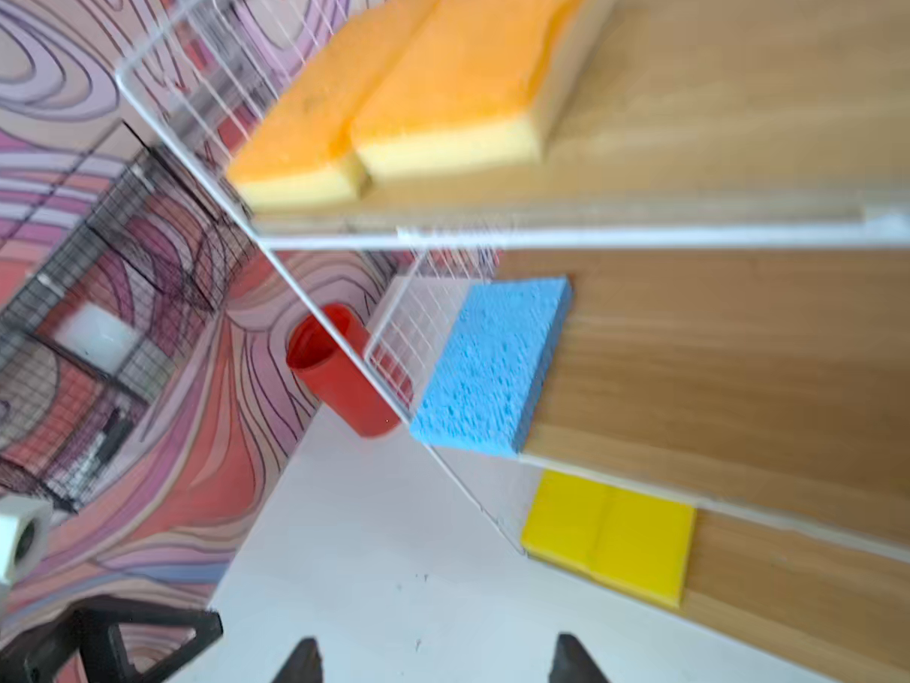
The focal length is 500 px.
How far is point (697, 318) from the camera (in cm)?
28.3
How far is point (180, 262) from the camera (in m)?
0.661
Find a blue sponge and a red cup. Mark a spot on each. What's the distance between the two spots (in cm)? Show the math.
Blue sponge: at (474, 415), depth ≈ 30.7 cm
Red cup: at (324, 367), depth ≈ 60.1 cm
Offset across the image ≈ 15.5 cm
Depth offset = 60.1 - 30.7 = 29.4 cm
Distance = √(offset across the image² + depth offset²) = √(15.5² + 29.4²) = 33.2 cm
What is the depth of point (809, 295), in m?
0.259
